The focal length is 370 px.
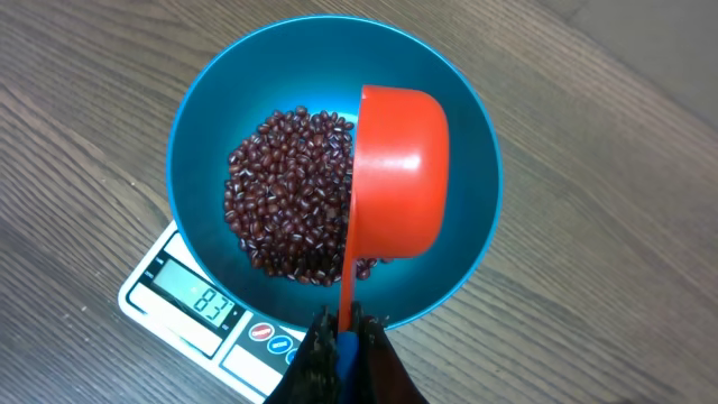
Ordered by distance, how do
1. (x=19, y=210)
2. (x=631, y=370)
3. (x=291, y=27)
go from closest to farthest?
(x=291, y=27) → (x=19, y=210) → (x=631, y=370)

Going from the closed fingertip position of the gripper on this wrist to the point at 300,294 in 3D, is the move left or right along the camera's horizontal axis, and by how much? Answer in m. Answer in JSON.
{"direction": "left", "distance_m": 0.032}

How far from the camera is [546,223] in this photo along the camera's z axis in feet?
1.003

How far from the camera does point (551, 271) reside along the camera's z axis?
296mm

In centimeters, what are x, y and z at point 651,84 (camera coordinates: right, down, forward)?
(29.7, -11.6, 36.3)

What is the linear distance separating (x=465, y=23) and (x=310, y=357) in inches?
14.04

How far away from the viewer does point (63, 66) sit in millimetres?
271

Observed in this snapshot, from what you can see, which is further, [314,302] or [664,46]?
[664,46]

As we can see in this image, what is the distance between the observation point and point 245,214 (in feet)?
0.705

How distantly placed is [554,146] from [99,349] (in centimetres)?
38.5

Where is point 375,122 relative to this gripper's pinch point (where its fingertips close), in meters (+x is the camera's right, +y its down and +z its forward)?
(0.006, -0.060, 0.022)

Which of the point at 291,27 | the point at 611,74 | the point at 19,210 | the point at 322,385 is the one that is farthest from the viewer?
the point at 611,74

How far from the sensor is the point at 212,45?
29.6 cm

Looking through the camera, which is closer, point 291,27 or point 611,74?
point 291,27

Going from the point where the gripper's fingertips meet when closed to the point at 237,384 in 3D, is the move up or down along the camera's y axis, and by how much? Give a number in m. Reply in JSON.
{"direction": "down", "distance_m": 0.081}

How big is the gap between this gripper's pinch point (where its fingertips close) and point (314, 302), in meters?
0.118

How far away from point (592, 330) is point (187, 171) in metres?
0.318

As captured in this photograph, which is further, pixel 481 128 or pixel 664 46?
pixel 664 46

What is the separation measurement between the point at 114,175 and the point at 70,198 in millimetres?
32

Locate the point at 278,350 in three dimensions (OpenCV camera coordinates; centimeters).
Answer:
(-5.0, 9.6, 23.2)

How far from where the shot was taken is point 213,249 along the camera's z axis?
0.589 feet

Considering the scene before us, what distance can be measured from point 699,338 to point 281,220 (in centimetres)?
35.9

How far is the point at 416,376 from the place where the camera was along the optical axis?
0.851 ft

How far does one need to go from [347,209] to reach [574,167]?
0.226m

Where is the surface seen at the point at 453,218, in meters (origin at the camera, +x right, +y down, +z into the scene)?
(0.058, 0.011, 0.218)

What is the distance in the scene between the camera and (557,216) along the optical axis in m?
0.309

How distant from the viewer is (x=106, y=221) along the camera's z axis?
25.0cm
